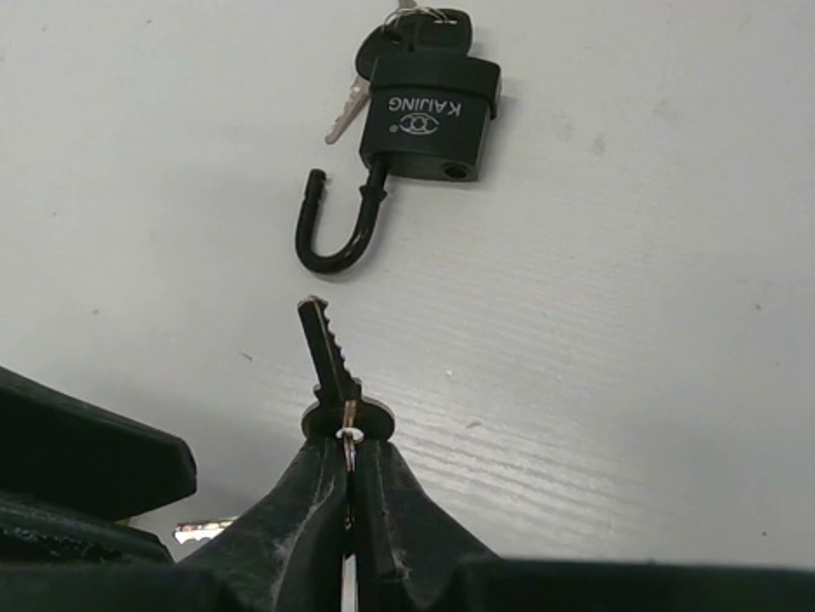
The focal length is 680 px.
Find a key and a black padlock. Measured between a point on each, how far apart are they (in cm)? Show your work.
Key: pixel (341, 411), depth ≈ 14.8 cm
Black padlock: pixel (433, 99), depth ≈ 29.1 cm
Gap in the image plane ≈ 13.0 cm
Depth gap = 29.1 - 14.8 = 14.3 cm
Total distance = sqrt(gap in the image plane^2 + depth gap^2) = sqrt(13.0^2 + 14.3^2) = 19.3 cm
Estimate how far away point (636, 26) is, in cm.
30.5
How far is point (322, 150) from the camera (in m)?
0.333
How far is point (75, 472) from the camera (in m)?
0.174
